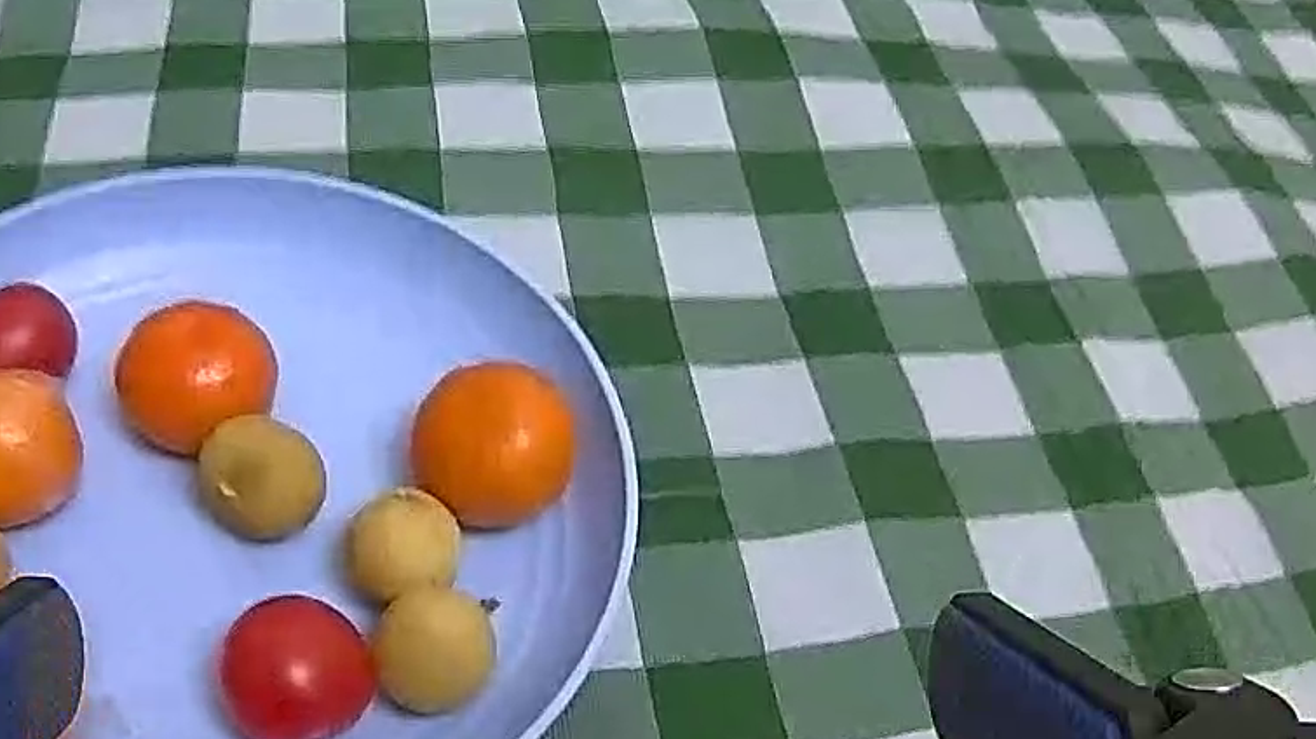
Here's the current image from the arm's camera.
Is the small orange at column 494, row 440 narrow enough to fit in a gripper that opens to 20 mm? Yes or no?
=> no
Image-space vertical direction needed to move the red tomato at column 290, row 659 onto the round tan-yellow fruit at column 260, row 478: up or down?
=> up
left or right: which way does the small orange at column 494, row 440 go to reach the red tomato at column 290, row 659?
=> left
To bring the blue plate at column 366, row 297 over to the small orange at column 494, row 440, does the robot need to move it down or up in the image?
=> down
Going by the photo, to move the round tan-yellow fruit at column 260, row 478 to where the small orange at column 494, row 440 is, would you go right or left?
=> right
